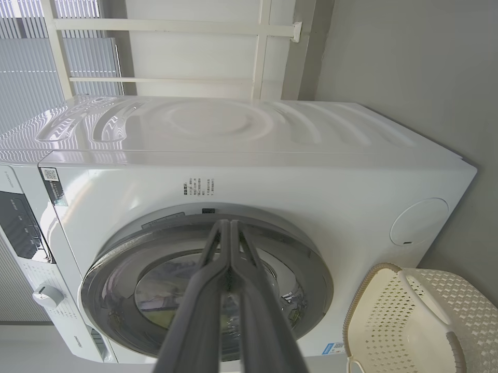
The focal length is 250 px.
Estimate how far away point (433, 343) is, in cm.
48.9
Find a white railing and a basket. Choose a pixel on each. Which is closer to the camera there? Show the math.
White railing: pixel (265, 30), depth ≈ 92.0 cm
Basket: pixel (424, 324), depth ≈ 51.0 cm
Comparison: 51.0 < 92.0
Answer: basket
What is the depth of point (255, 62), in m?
0.989
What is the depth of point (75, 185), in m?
0.336
